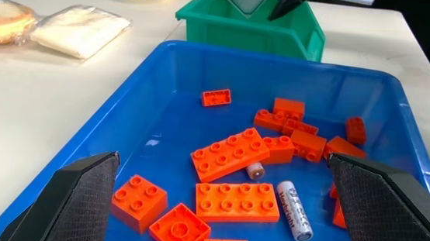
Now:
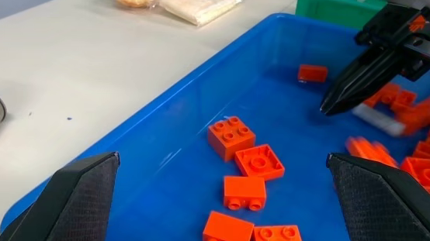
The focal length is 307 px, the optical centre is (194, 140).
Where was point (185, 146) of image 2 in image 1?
hidden
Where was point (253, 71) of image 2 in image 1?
[153, 109]
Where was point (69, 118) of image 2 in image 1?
out of view
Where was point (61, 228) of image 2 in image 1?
on the gripper
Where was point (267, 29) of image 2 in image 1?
[160, 60]
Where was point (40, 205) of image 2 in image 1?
on the gripper
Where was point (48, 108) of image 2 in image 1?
out of view
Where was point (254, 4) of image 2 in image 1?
[142, 26]
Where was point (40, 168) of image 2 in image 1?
out of view
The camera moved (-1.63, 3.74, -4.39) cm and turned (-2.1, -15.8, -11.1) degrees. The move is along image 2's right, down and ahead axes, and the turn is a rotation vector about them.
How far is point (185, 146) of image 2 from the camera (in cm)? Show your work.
Same point in image 1: hidden, so can't triangulate
Depth ≈ 27.4 cm
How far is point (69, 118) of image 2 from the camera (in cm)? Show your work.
Same point in image 1: out of view, so can't triangulate
Depth ≈ 32.0 cm
